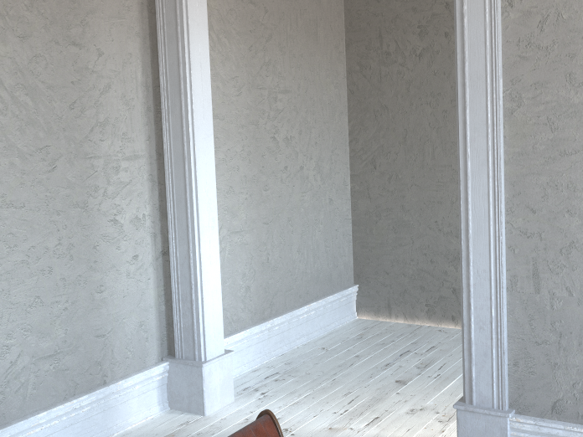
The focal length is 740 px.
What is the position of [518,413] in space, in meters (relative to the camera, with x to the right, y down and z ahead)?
(1.01, 0.87, 3.33)

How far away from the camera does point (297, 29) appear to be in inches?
219

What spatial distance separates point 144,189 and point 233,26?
137 cm

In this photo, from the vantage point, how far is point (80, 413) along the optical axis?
3839 mm

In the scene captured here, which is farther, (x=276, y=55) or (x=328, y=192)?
(x=328, y=192)

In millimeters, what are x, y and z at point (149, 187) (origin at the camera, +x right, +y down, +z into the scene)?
(-816, -181, 4263)

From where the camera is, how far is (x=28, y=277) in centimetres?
358

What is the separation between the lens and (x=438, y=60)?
5766 millimetres

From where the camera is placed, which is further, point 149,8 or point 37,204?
point 149,8

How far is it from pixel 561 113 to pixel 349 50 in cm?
330

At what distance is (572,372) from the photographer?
318cm

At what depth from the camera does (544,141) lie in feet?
10.3

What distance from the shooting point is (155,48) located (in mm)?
4230

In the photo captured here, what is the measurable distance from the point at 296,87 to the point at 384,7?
3.59 ft

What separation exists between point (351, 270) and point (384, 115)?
1.35 meters

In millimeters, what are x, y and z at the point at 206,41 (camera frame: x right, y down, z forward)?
(-485, -1011, 4212)

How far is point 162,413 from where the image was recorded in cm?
433

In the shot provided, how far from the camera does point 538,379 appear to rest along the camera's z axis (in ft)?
10.7

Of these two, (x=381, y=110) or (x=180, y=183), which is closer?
(x=180, y=183)

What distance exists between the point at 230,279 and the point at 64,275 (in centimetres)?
139

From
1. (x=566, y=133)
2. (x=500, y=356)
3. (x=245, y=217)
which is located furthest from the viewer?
(x=245, y=217)

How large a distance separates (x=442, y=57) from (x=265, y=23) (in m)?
1.47

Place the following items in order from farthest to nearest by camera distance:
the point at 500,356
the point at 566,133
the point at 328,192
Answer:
1. the point at 328,192
2. the point at 500,356
3. the point at 566,133
